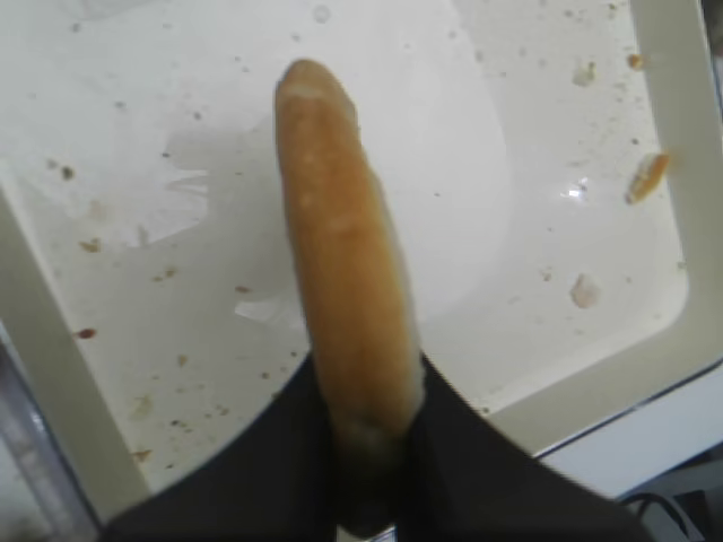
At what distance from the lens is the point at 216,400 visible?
0.20 metres

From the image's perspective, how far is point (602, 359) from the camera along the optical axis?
0.784 feet

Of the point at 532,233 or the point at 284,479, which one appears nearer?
the point at 284,479

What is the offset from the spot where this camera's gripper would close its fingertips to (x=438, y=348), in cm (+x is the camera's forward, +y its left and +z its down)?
(10.0, -2.9, 1.3)

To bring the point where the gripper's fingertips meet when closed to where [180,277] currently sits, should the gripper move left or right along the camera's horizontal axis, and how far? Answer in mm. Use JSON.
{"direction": "left", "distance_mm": 65}

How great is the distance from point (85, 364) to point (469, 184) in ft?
0.50

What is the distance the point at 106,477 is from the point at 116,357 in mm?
40

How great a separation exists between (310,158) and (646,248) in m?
0.20

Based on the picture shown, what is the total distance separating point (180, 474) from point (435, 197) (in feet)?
0.46

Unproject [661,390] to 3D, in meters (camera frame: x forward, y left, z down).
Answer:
(0.220, -0.118, 0.057)

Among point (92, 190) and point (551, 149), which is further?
point (551, 149)

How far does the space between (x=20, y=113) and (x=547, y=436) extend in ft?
0.71

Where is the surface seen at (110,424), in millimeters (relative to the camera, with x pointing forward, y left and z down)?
(196, 89, 63)

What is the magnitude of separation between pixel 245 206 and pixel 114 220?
0.04 metres

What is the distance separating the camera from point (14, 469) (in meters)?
0.19

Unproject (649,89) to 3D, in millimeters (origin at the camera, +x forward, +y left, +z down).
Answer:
(222, -114, -62)

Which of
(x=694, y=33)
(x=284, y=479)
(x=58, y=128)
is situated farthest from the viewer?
(x=694, y=33)

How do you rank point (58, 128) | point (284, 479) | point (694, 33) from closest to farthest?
point (284, 479), point (58, 128), point (694, 33)

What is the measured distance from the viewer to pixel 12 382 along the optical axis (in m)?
0.17

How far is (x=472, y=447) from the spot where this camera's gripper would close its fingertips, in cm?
5.0

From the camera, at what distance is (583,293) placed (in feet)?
0.76

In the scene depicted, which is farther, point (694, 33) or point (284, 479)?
point (694, 33)

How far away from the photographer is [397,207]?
0.21 m

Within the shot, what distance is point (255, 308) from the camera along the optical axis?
0.20m

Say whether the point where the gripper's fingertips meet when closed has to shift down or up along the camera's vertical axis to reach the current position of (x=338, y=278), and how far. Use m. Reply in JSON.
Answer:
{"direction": "up", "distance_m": 0.023}

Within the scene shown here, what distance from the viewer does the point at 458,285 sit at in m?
0.22

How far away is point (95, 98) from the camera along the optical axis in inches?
7.10
